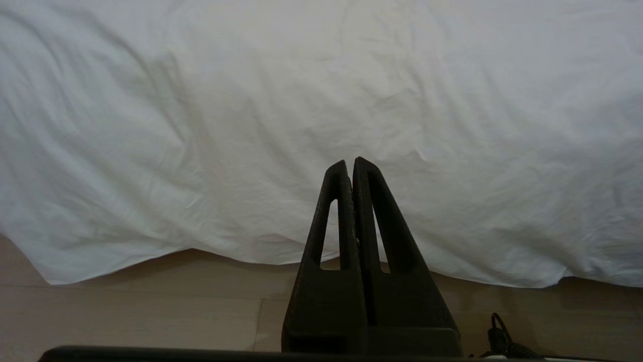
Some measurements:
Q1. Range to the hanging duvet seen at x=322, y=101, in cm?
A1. The depth is 38.8cm.

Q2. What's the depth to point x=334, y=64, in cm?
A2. 38.9cm.

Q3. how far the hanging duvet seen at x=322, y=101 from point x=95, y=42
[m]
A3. Best guess: 0.293m.

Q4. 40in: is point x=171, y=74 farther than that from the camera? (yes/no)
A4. No.

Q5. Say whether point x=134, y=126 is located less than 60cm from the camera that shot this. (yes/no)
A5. Yes.

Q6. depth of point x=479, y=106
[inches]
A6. It's 15.1in away.

